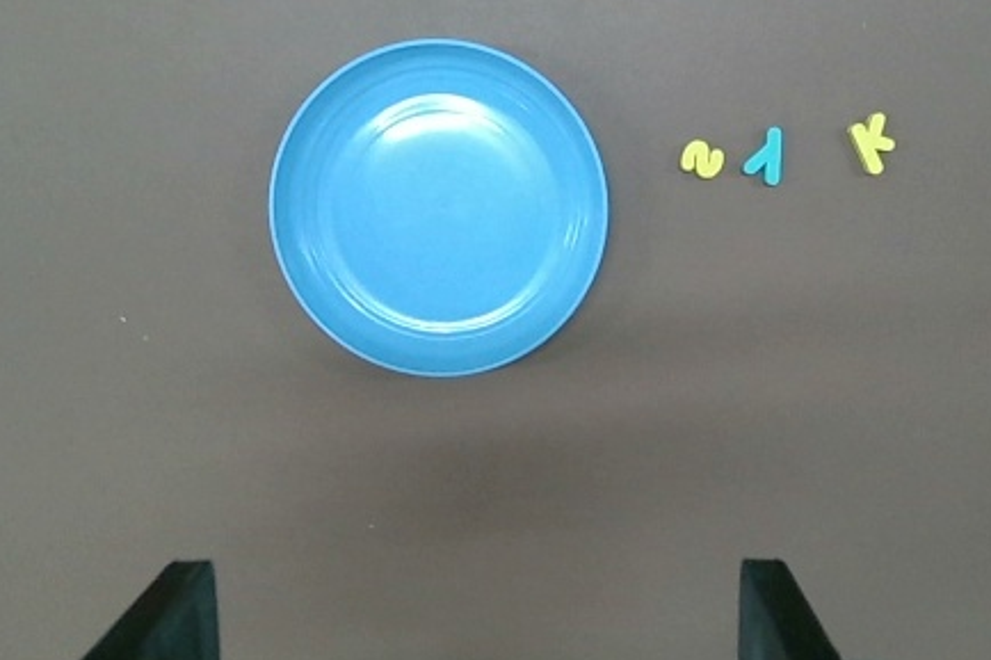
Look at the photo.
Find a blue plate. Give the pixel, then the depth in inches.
x=439, y=204, 21.0 inches
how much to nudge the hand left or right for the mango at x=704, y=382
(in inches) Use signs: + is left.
not in frame
